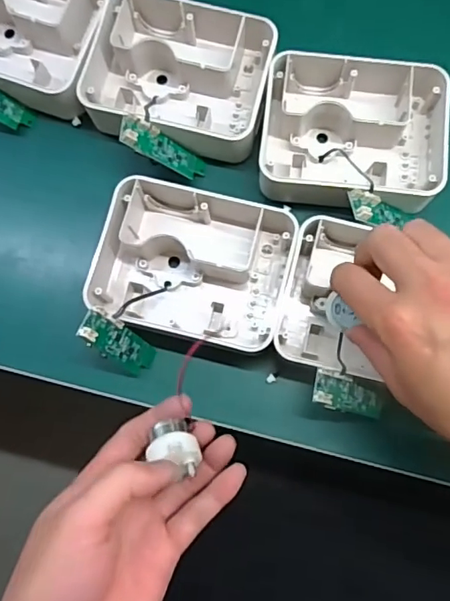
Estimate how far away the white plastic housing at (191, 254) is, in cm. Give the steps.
Edges: (99, 240), (284, 286)
Real span ≈ 13.3 cm
Span in pixels = sqrt((284 - 99)^2 + (286 - 240)^2) = 191 px
Focal length ≈ 530 px
Distance = focal length * real span / span in pixels = 530 * 13.3 / 191 = 36.9 cm
